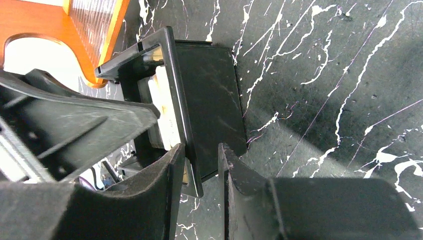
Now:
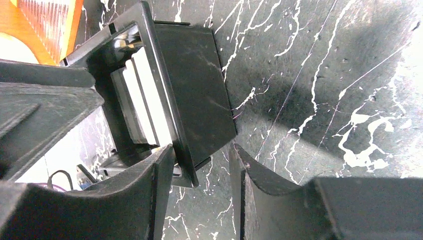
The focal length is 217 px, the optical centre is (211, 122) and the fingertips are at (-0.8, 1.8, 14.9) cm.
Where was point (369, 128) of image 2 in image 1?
[396, 169]
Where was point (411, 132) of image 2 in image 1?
out of view
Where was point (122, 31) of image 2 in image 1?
[148, 50]
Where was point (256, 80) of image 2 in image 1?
[280, 105]
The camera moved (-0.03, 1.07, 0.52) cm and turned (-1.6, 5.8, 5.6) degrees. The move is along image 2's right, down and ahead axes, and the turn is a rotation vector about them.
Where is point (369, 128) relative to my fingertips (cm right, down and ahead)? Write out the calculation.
Match in image 1: (396, 169)
Lens distortion: small
Without the rotation = (396, 169) rotated by (1.6, -5.8, -5.6) degrees = (363, 144)
Shift in y = 144 - 128 = 16 px
Pixels from centre = 144 - 122 = 22 px
Depth = (focal length * move down - pixels from centre * move ahead) / shift = (217 * 1.07 - 22 * 0.52) / 16 = (232.19 - 11.44) / 16 = 220.75 / 16 = 13.8 cm
Right of the camera ≈ 10.2 cm
Down from the camera ≈ 0.4 cm
Offset = (right, down, depth) - fingertips = (10.2, 0.4, 13.8) - (-0.8, 1.8, 14.9) = (11.0, -1.4, -1.1) cm
Between the fingers? no
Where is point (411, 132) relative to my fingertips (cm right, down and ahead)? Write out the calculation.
Match in image 1: out of view, so can't triangulate
Estimated depth ≈ 13.0 cm
Right of the camera = (x - centre x) * depth / focal length = (411 - 211) * 13.0 / 217 = 12.0 cm
Down from the camera = (y - centre y) * depth / focal length = (132 - 122) * 13.0 / 217 = 0.6 cm
Offset = (right, down, depth) - fingertips = (12.0, 0.6, 13.0) - (-0.8, 1.8, 14.9) = (12.8, -1.2, -1.9) cm
Between the fingers? no
